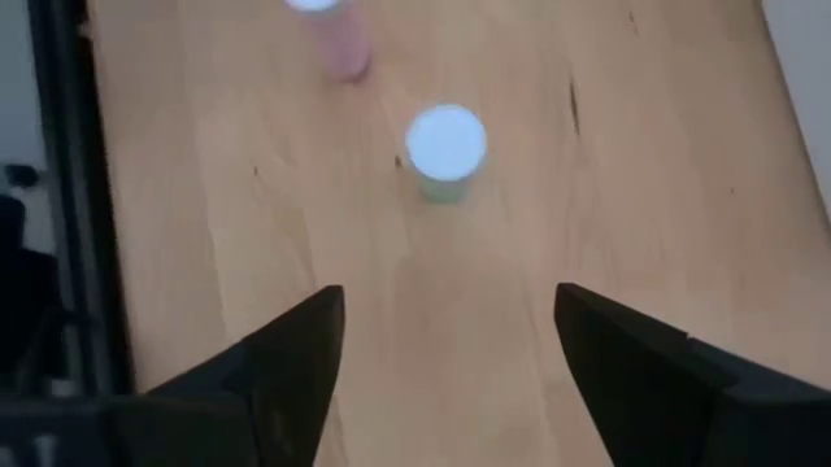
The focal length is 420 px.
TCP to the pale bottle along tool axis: 0.043m.
